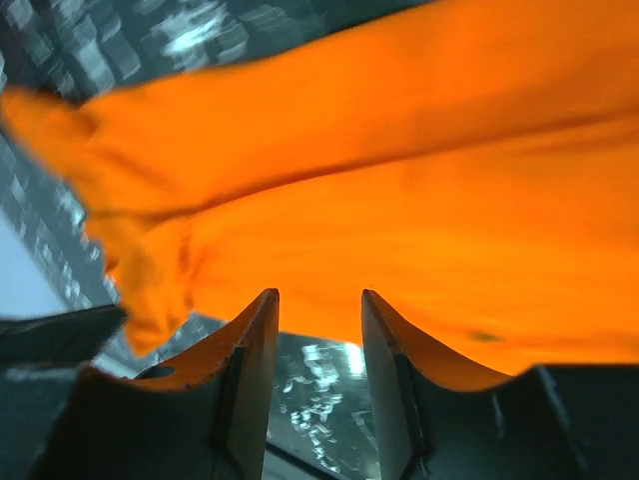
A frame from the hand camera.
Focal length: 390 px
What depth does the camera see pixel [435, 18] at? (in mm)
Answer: Around 141 mm.
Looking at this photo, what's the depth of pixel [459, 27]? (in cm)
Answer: Around 13.9 cm.
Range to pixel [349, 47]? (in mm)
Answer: Around 161 mm.
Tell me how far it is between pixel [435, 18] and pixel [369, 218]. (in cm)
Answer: Around 9.7 cm.
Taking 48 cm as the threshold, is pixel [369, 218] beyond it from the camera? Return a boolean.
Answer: False
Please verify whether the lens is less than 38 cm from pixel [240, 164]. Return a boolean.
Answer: True
